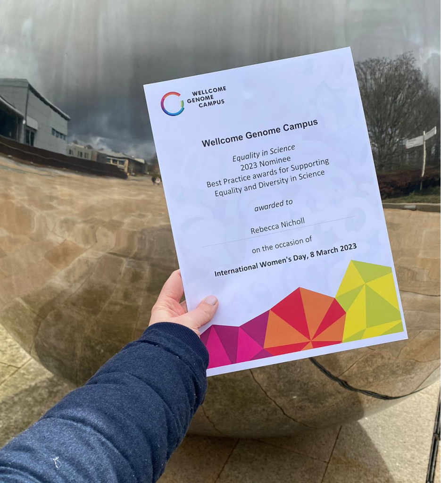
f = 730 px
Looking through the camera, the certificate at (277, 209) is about 28.4 in away.
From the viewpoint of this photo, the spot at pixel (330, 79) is 28.2 in away.
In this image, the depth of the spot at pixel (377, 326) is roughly 29.6 in.
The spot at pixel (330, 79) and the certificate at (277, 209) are 5.4 in apart.
